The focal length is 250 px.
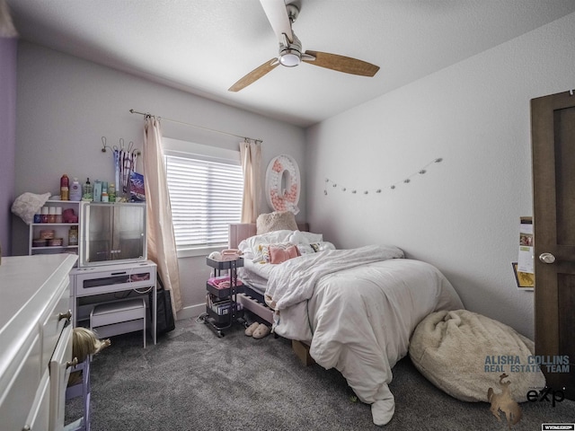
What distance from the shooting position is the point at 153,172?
2.70 meters

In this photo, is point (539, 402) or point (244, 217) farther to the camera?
point (244, 217)

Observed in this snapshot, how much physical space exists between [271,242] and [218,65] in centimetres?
192

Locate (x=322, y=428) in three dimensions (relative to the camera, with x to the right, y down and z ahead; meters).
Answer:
(0.20, 1.19, 1.41)

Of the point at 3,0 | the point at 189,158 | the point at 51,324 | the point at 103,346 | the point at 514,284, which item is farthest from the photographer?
the point at 189,158

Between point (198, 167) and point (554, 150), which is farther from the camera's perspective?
point (198, 167)

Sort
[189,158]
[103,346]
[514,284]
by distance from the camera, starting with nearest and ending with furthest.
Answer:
[103,346]
[514,284]
[189,158]

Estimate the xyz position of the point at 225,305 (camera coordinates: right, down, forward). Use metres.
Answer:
(-0.65, 0.94, 2.64)

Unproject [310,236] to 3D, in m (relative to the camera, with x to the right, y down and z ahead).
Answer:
(0.30, 0.27, 3.29)

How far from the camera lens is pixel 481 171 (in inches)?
93.2

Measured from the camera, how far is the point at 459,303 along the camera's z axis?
241 centimetres

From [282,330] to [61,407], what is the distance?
1350mm

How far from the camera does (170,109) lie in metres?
2.92

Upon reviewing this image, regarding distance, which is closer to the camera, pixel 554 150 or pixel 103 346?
pixel 103 346

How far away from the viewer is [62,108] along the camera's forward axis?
2330mm

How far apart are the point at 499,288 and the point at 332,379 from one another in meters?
1.71

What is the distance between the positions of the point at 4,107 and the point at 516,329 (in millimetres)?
4305

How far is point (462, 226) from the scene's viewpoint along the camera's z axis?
8.16 ft

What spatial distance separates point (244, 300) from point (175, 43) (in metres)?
2.55

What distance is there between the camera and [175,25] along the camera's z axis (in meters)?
1.99

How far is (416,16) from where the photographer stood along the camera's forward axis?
1.91 m

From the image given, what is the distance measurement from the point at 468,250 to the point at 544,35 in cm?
187

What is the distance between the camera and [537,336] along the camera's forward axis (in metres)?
1.76
